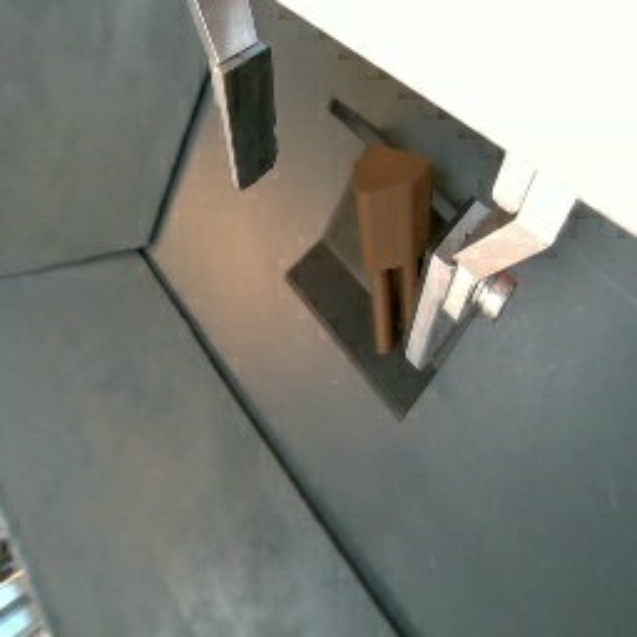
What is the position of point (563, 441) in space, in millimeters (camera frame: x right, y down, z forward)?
(163, 60, 249)

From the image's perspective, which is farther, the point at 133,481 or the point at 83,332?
the point at 83,332

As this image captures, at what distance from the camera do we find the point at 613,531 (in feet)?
0.787

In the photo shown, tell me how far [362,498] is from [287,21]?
1.007 ft

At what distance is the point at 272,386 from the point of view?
0.364 meters

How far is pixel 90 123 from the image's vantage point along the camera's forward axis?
36.7 cm

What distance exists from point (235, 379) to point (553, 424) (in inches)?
10.65

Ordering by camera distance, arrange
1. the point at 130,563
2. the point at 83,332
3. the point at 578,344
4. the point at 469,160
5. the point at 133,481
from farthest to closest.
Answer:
the point at 83,332 > the point at 133,481 > the point at 130,563 > the point at 469,160 > the point at 578,344

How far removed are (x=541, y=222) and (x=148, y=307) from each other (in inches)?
15.52

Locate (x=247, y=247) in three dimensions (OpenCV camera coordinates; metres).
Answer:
(-0.060, -0.050, 0.363)

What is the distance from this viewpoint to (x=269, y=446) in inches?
14.64

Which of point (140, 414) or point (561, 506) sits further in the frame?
point (140, 414)

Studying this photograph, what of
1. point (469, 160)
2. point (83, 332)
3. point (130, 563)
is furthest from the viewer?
point (83, 332)

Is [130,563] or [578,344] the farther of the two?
[130,563]

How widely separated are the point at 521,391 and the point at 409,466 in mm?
93

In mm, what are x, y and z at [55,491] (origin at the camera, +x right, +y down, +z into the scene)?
(-230, 117, 346)

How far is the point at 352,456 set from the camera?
0.329 metres

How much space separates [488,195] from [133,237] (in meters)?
0.351

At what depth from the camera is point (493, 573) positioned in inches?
10.96

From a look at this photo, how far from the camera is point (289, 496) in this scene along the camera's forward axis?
34.5 cm

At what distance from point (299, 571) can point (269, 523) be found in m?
0.039

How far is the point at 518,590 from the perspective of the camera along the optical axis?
0.271m

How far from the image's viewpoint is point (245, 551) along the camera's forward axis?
13.00 inches
